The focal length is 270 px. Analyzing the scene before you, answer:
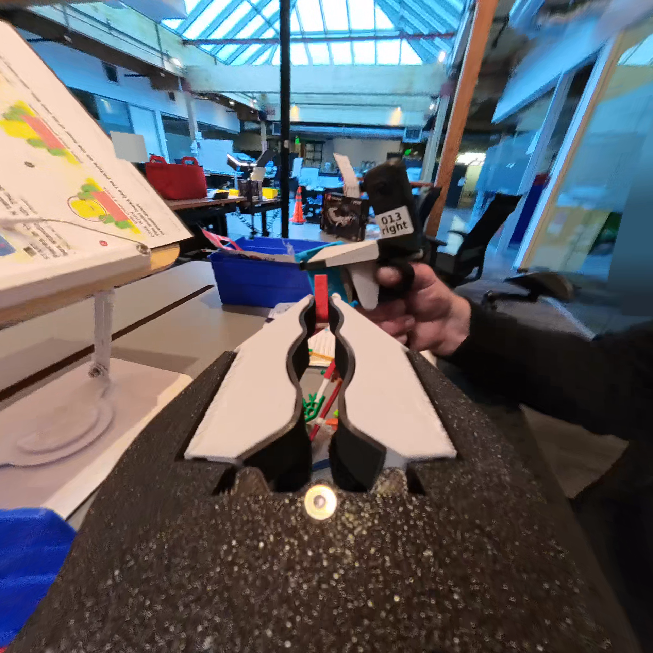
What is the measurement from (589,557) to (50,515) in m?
0.349

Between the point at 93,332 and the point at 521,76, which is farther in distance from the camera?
the point at 521,76

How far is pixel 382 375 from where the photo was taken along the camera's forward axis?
8.4 cm

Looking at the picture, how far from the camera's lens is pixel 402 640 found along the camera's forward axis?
0.037 m

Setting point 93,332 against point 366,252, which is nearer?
point 366,252

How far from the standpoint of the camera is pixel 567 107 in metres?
3.686

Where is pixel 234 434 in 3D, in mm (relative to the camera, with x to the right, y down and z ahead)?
(-23, 27, 68)

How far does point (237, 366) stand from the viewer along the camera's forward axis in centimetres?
8.8

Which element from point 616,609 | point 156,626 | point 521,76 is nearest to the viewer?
point 156,626

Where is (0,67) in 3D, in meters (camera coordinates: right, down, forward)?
(-0.319, -0.253, 0.268)

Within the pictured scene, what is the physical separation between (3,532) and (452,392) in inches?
8.45

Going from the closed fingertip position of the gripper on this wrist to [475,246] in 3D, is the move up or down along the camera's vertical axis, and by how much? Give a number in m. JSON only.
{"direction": "up", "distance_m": 0.559}

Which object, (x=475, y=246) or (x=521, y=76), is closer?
(x=475, y=246)

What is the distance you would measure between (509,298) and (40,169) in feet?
2.430

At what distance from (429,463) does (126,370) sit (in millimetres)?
428

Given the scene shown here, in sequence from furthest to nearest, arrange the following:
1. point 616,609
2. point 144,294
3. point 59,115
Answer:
point 144,294, point 59,115, point 616,609

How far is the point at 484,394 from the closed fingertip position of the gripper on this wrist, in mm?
317

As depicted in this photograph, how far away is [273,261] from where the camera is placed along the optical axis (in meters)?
0.514

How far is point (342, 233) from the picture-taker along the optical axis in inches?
74.75

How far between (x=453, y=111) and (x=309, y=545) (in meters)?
4.304

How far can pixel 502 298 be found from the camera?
0.585 m

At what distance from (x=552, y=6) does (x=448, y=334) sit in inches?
196.84

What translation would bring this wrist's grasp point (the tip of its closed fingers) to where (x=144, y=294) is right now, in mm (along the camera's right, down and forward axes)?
(-394, -54, 440)

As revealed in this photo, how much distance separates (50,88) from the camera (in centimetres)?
29.9

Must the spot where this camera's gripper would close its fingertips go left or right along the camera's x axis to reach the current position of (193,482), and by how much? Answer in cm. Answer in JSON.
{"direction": "left", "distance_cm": 2.8}

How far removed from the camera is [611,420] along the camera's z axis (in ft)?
1.002

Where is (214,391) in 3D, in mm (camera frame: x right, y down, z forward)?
(-32, 19, 79)
